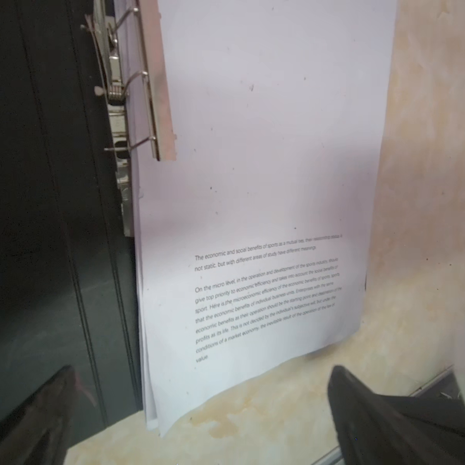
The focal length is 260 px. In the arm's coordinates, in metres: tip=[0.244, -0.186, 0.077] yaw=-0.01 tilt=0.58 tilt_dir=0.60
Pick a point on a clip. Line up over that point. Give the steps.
Clip: at (119, 92)
Spot straight below the gripper: (146, 312)
Error right in the image: about -0.011 m
Error up in the image: about 0.108 m
Image right, in the arm's axes = (cos(yaw), sin(yaw)) = (cos(-0.01), sin(-0.01)) = (1.000, -0.010)
Image up, in the arm's axes = (-sin(yaw), cos(yaw)) = (0.010, 1.000)
Move = error right * image right + error up * image up = -0.011 * (1.000, -0.010) + 0.108 * (0.010, 1.000) = (-0.010, 0.108) m
New position = tip + move = (0.244, -0.186) + (-0.010, 0.108) = (0.234, -0.078) m
Length of the move = sqrt((-0.010)^2 + 0.108^2) = 0.108 m
Lined up already (within 0.02 m)? 0.108 >= 0.02, so no
